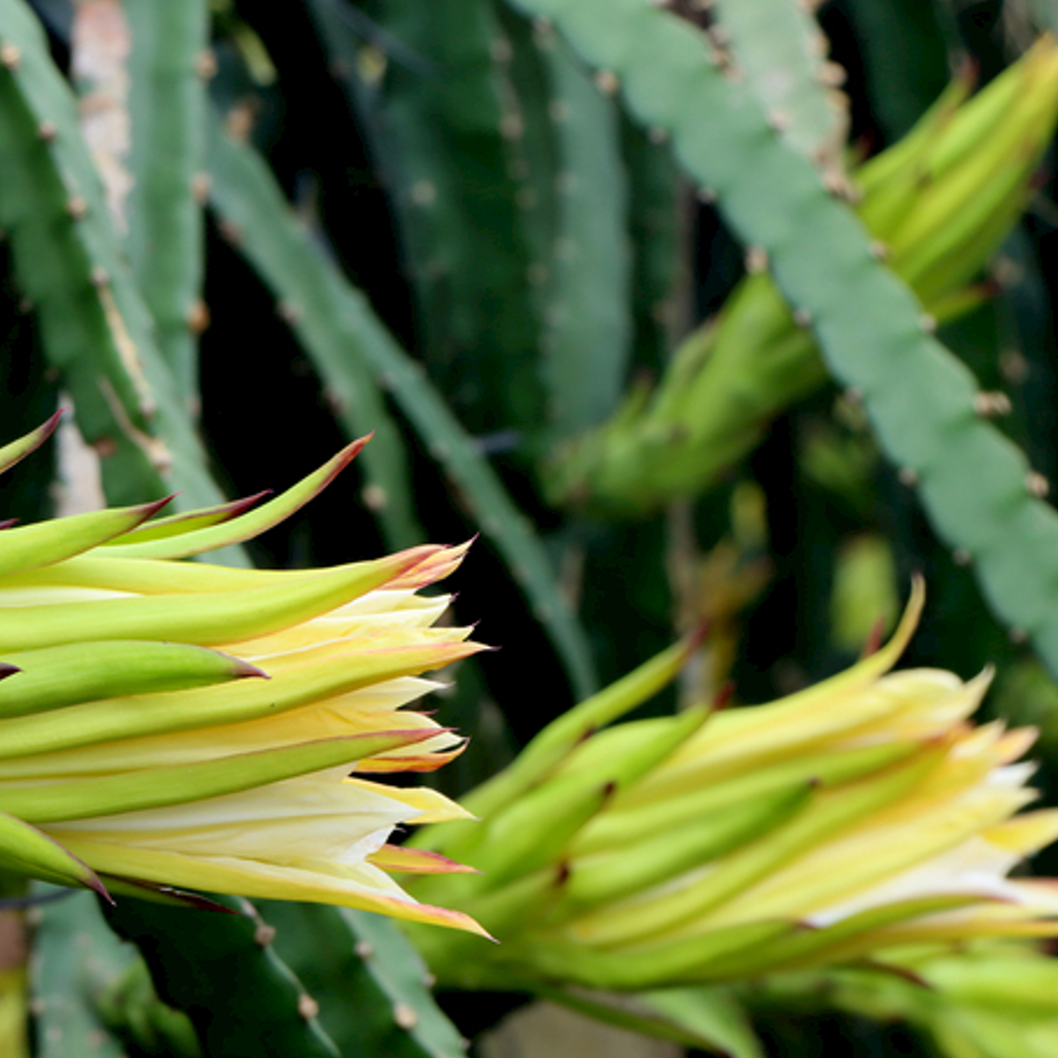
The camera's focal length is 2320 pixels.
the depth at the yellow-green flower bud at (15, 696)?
about 420 mm
